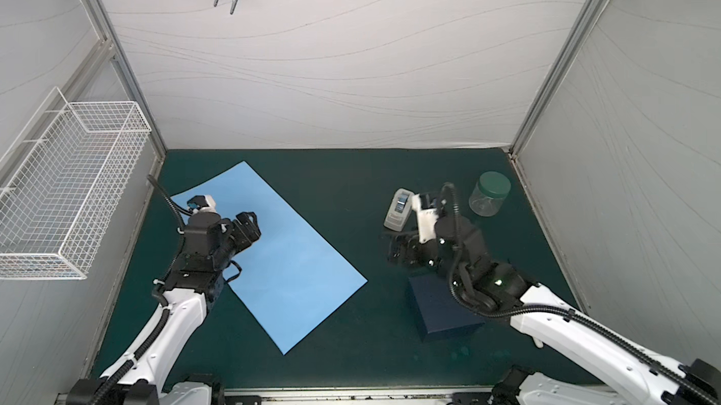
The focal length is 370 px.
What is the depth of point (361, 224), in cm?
105.9
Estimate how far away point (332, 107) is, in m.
1.154
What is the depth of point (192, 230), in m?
0.638
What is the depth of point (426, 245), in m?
0.693
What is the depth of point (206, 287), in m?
0.600
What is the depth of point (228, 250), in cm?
73.3
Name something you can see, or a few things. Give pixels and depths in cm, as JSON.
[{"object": "green lid clear jar", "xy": [487, 197], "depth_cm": 102.8}]
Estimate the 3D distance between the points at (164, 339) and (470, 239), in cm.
45.5
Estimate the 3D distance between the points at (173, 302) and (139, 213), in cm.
68.4
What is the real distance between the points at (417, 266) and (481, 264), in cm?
14.1
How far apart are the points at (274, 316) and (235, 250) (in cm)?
22.0
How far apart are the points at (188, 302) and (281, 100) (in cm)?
70.5
